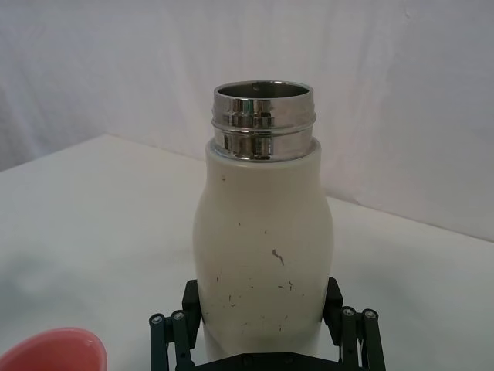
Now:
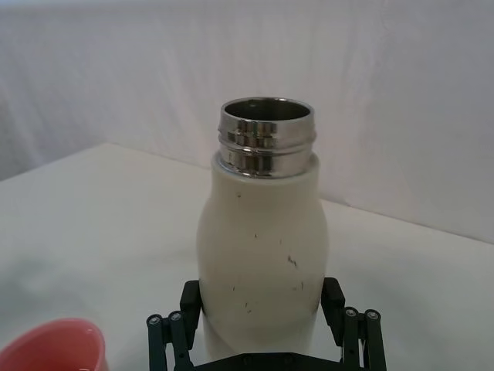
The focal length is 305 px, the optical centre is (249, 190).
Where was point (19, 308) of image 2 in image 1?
[17, 309]
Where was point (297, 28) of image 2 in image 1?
[307, 17]
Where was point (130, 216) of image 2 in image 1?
[131, 211]
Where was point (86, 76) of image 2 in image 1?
[85, 65]
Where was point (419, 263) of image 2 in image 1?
[430, 265]
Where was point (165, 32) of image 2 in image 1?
[167, 19]
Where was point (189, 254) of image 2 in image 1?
[192, 253]
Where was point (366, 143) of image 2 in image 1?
[377, 139]
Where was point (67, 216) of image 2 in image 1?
[66, 211]
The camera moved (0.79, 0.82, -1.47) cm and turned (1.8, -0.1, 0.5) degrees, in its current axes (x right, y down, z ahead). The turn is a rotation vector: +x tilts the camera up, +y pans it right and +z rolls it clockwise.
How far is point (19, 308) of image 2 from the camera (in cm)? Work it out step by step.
Same point in image 1: (17, 309)
Lens distortion: small
With the camera's turn undone = (17, 309) rotated by (-1.8, 0.1, -0.5) degrees = (16, 322)
Disparity in y = 322 - 308 = 14 px
Pixels from centre = 322 - 190 = 132 px
Depth = (focal length × move down - pixels from centre × move ahead) / disparity = (305 × 0.82 - 132 × (-1.47)) / 14 = (250.1 - (-194.04)) / 14 = 444.14 / 14 = 31.7 cm
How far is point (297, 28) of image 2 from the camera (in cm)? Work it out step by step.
Same point in image 1: (307, 17)
Lens distortion: small
With the camera's turn undone = (307, 17) rotated by (-1.8, 0.1, -0.5) degrees = (305, 29)
Disparity in x = 305 - 297 = 8 px, too small to triangulate
Depth by eye ≈ 38.4 cm
